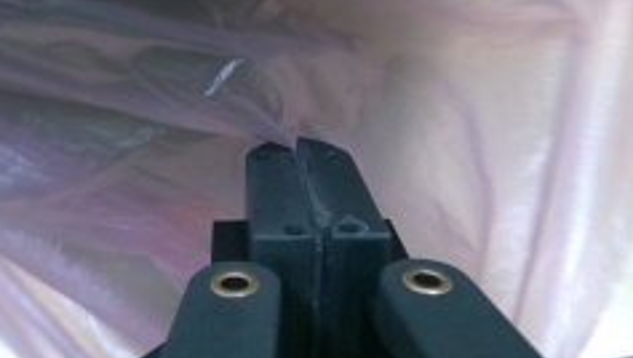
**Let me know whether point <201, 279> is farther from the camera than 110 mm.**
no

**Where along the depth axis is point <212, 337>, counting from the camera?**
61 mm

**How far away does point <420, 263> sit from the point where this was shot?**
77 mm

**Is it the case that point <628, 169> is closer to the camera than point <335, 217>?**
no

